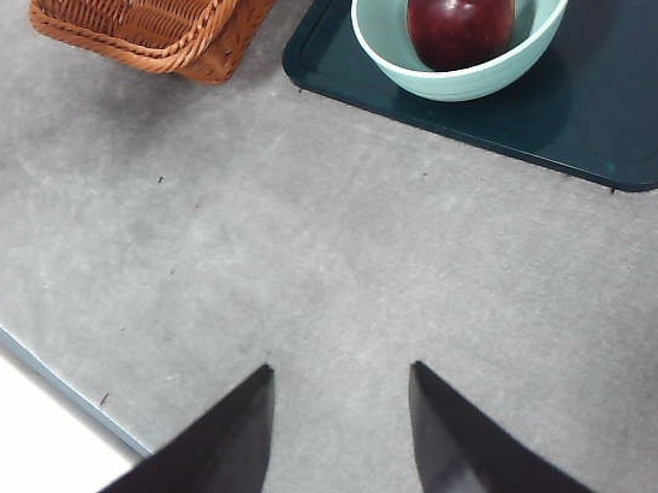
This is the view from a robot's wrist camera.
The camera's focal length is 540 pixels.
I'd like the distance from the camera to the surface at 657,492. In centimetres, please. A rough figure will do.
24 centimetres.
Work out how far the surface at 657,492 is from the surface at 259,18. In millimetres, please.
387 millimetres.
